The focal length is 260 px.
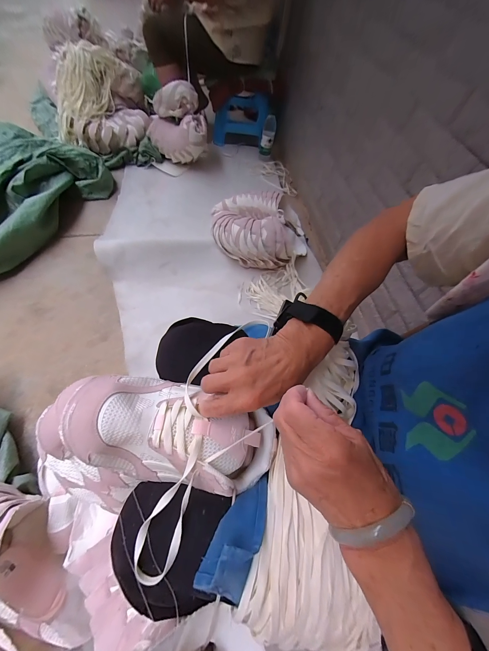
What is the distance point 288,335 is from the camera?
10.73 inches

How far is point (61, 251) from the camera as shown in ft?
3.360

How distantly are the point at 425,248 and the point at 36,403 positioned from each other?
0.950 meters

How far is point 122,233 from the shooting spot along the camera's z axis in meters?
1.161

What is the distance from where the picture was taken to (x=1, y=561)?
409mm

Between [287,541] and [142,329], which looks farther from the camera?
[142,329]

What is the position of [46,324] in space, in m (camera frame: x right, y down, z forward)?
(-0.651, -0.002, 0.837)

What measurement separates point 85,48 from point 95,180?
0.633 metres

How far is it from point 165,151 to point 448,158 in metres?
1.262

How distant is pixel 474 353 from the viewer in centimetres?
20.0

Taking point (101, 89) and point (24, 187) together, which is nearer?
point (24, 187)

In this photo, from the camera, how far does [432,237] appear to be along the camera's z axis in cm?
26.0

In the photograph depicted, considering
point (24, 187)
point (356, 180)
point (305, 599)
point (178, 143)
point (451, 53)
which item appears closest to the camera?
point (305, 599)

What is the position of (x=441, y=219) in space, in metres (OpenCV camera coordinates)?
(0.193, -0.104, 0.250)

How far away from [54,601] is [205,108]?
7.311ft

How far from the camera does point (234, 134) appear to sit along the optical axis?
149.4cm

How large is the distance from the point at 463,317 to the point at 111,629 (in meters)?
0.586

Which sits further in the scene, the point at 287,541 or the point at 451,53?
the point at 451,53

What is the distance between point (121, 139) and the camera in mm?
1357

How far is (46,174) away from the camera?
1060 mm

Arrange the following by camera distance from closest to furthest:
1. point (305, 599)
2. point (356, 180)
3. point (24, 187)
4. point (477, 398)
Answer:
point (477, 398) < point (305, 599) < point (356, 180) < point (24, 187)

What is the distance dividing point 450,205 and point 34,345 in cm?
102.3

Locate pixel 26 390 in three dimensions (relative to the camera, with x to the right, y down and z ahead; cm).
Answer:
(-62.9, 18.7, 73.7)
